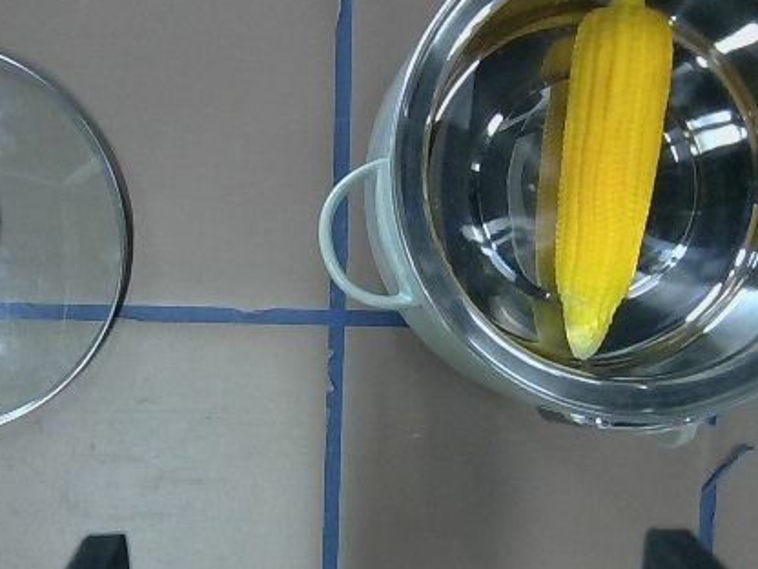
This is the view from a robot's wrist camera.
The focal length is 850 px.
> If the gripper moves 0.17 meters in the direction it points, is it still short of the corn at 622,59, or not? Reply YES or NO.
YES
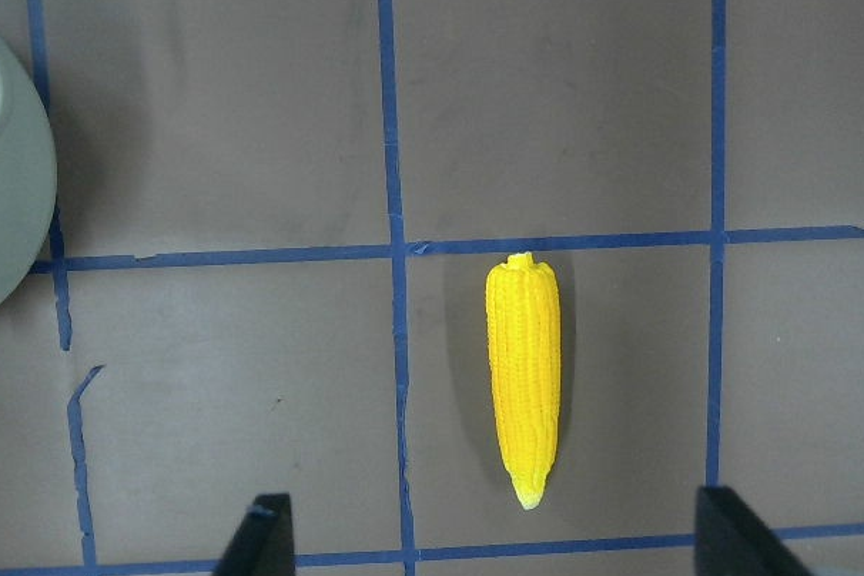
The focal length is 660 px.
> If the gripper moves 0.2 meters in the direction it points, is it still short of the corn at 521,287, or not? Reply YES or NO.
YES
